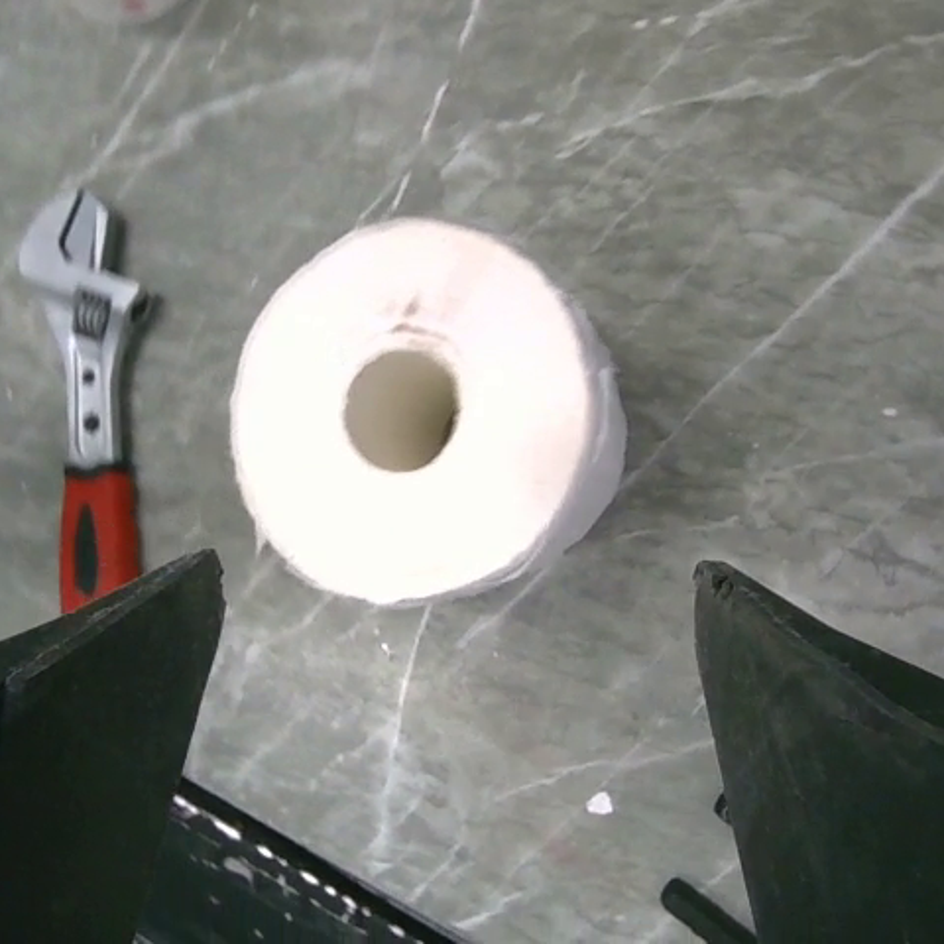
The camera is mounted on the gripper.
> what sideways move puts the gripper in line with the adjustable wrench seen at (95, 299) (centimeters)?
For the adjustable wrench seen at (95, 299): 17 cm left.
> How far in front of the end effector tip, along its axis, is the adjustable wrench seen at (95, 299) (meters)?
Approximately 0.22 m.
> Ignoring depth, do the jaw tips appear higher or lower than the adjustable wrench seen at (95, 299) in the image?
In the image, the jaw tips appear lower than the adjustable wrench seen at (95, 299).
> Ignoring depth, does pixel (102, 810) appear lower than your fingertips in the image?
Yes.
